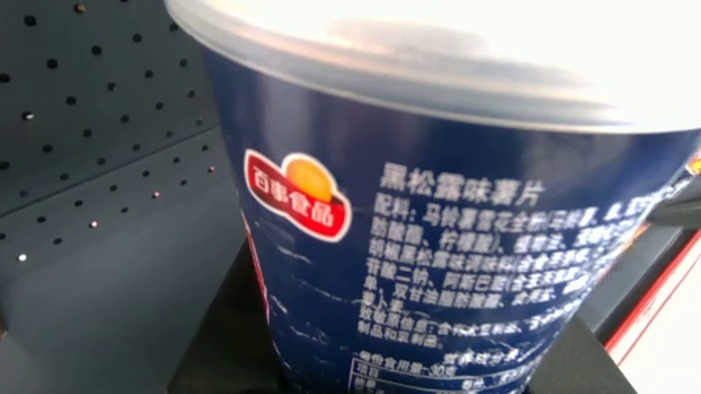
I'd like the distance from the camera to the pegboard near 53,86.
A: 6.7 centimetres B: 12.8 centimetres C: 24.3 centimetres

C

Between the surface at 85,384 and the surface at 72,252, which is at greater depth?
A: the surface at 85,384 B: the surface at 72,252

B

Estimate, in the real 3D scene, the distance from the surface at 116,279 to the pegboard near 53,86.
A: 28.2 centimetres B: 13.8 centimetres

B

